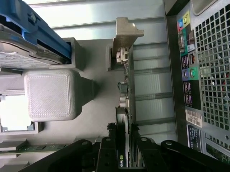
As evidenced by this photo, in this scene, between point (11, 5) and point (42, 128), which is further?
point (42, 128)

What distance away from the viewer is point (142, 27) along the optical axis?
21.8 cm

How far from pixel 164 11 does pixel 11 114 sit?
0.890 ft

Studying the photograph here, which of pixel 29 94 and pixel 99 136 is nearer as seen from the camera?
pixel 29 94

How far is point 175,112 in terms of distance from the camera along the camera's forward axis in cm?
20.6

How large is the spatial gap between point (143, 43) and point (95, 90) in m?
0.103

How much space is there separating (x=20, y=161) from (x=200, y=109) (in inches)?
10.55

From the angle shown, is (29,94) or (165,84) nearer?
(29,94)

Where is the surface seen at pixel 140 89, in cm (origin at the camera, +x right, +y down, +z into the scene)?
(4.1, 0.3, 22.1)

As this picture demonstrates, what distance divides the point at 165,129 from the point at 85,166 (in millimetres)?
158

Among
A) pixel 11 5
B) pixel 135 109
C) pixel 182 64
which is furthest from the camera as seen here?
pixel 135 109

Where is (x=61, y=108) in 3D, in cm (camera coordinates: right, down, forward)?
(-2.9, 1.1, 7.6)

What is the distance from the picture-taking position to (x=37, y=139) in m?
0.216

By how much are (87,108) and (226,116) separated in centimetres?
16.9

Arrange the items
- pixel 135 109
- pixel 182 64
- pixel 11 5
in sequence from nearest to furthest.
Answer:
pixel 11 5
pixel 182 64
pixel 135 109

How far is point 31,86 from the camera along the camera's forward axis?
0.077 m

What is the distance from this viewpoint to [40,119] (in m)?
0.077

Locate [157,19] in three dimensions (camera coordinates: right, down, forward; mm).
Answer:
(66, -106, 217)

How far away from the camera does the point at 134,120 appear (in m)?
0.218

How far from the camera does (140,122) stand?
0.725 ft

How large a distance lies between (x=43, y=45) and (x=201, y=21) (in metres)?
0.162

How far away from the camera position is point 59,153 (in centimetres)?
8.7

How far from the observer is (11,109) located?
201 mm
